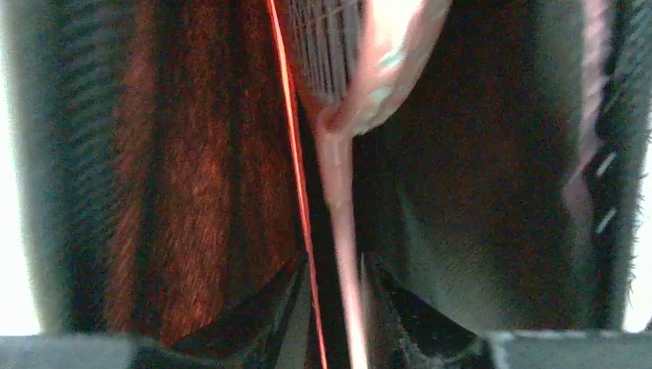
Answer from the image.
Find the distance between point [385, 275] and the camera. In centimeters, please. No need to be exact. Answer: Around 12 cm.
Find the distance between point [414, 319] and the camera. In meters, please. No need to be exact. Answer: Around 0.09 m.
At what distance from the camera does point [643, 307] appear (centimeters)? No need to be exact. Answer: Around 11 cm.
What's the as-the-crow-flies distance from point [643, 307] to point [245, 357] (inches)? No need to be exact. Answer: Around 4 in.
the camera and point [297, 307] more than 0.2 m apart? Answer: Nope.
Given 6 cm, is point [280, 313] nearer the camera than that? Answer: Nope.
